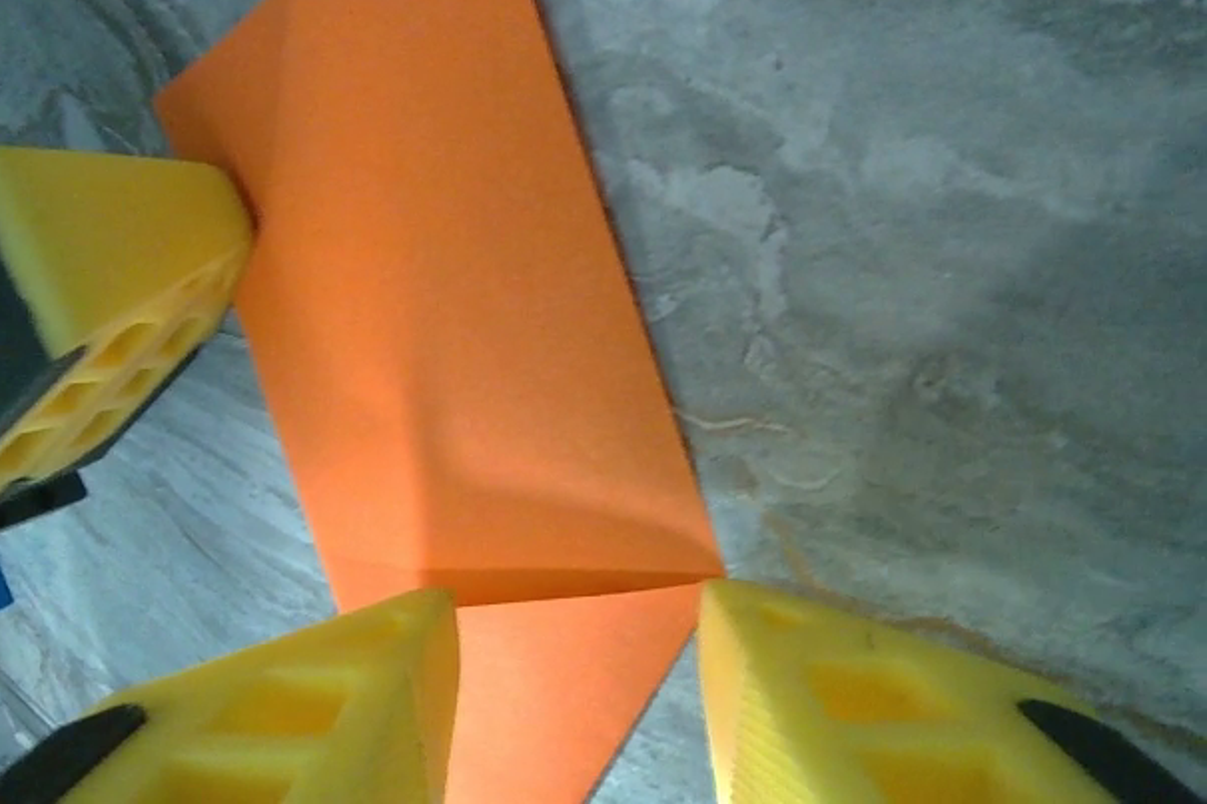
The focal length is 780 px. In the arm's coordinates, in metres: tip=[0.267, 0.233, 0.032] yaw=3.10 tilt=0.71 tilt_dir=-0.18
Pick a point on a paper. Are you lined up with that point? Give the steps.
Paper: pixel (429, 306)
Where the gripper would land if it went straight down: (653, 558)
Gap right in the picture ≈ -0.039 m
Gap up in the picture ≈ 0.028 m
Picture right, in the arm's axes = (cos(yaw), sin(yaw)) = (cos(3.10), sin(3.10)) = (-0.999, 0.042)
Picture up, in the arm's axes = (-sin(yaw), cos(yaw)) = (-0.042, -0.999)
Move = gap right × picture right + gap up × picture up = -0.039 × (-0.999, 0.042) + 0.028 × (-0.042, -0.999) = (0.038, -0.030) m
New position = tip + move = (0.267, 0.233) + (0.038, -0.030) = (0.305, 0.203) m
Length of the move = √(0.038² + (-0.030)²) = 0.048 m
Lined up (within 0.02 m)? 0.048 ≥ 0.02, so no
